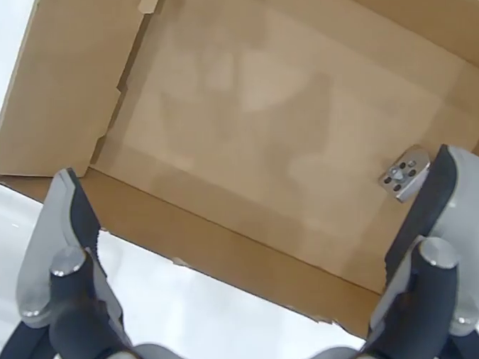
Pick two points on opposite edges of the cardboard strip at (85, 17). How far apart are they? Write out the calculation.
Physical size ≈ 6.3 cm
Edge pixels: (37, 0), (136, 35)
Size in the image = √((136 - 37)² + (35 - 0)²) = 105 px
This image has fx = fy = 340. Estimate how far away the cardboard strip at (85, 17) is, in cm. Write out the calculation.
Depth = focal length · physical size / size in the image = 340 · 6.3 / 105 = 20.4 cm
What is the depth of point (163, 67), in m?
0.252
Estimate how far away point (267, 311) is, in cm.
31.1
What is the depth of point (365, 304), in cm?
27.0
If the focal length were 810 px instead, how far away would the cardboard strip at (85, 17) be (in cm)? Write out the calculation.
Depth = focal length · physical size / size in the image = 810 · 6.3 / 105 = 48.6 cm
